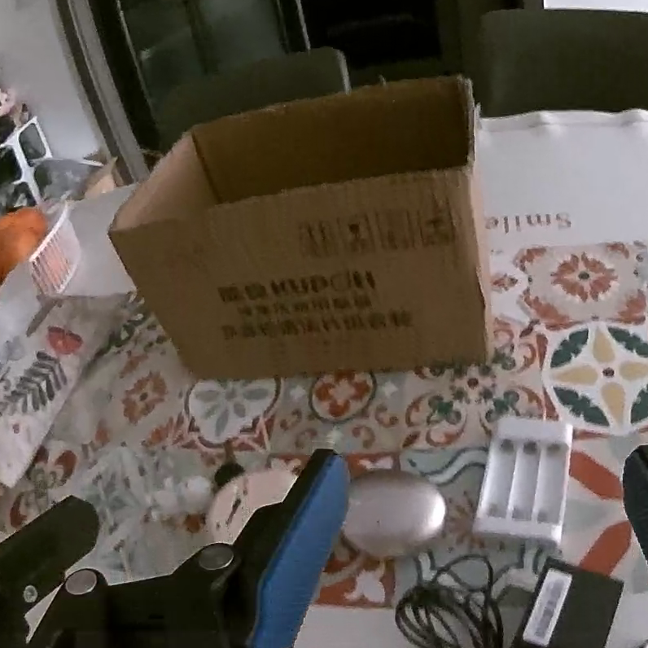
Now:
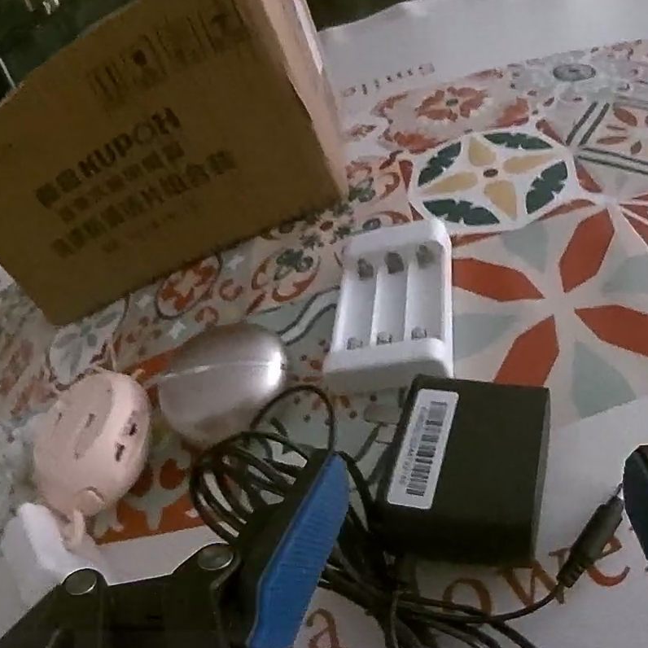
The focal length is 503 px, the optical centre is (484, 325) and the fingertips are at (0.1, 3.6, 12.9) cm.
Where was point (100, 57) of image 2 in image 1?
[316, 214]
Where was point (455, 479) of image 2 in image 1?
[563, 630]
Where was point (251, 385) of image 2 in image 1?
[418, 523]
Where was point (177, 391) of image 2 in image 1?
[358, 514]
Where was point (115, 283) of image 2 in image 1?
[269, 367]
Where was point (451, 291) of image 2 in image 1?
[567, 481]
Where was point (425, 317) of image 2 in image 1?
[548, 501]
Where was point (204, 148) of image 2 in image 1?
[390, 306]
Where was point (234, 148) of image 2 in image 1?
[415, 312]
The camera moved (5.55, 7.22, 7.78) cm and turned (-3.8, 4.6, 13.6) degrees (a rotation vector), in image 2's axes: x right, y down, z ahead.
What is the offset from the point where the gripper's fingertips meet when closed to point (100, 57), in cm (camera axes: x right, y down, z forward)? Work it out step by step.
Match in image 1: (316, 214)
Lens distortion: too large to triangulate
Depth by eye ≈ 15.0 cm
Right of the camera ≈ -17.1 cm
Down from the camera ≈ -11.9 cm
From the fingertips = (right, down, depth) − fingertips = (-17.1, -11.9, 15.0) − (0.1, 3.6, 12.9) = (-17.2, -15.5, 2.1) cm
Between the fingers? no
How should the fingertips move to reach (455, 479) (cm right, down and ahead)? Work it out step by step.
Match in image 1: (563, 630)
Lens distortion: too large to triangulate
Depth by eye ≈ 12.3 cm
Right of the camera = (x − centre x) × depth / focal length = (455 − 484) × 12.3 / 503 = -0.7 cm
Down from the camera = (y − centre y) × depth / focal length = (479 − 325) × 12.3 / 503 = 3.8 cm
From the fingertips = (right, down, depth) − fingertips = (-0.7, 3.8, 12.3) − (0.1, 3.6, 12.9) = (-0.8, 0.2, -0.6) cm
Between the fingers? yes
